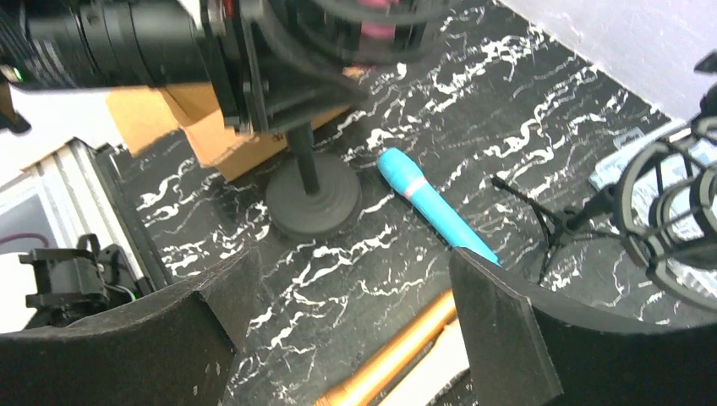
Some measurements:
the teal microphone from gripper fingertips - 33.8 centimeters.
